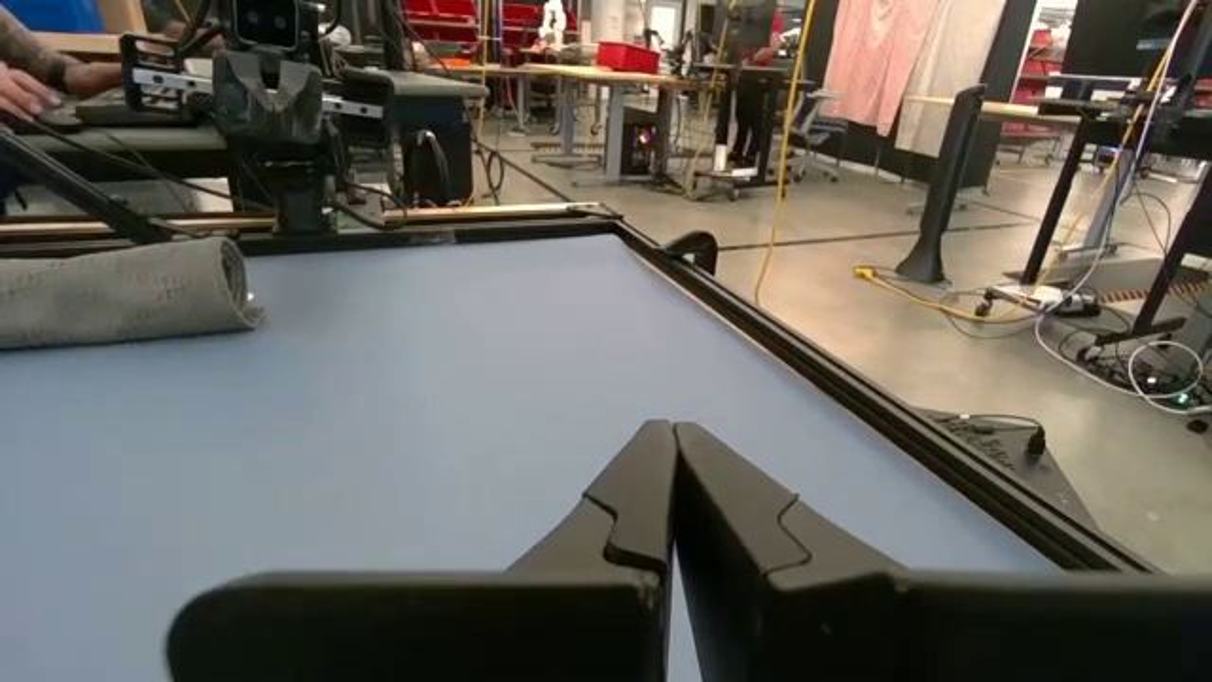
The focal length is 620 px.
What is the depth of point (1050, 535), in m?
0.318
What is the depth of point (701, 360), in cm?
49.3
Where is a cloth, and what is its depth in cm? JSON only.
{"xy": [161, 290], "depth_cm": 46.4}
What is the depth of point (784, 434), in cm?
40.1
